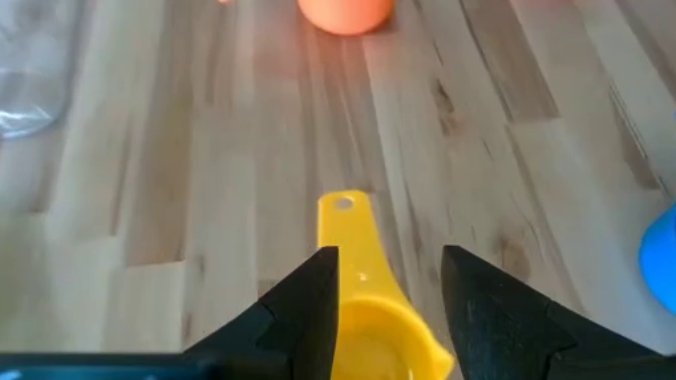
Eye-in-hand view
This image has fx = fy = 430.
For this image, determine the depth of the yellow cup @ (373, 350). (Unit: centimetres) 23
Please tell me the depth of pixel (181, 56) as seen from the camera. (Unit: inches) 14
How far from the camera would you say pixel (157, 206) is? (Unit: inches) 11
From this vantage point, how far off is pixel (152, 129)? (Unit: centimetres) 31
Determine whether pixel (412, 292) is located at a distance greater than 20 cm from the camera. yes
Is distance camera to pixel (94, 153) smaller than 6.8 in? no
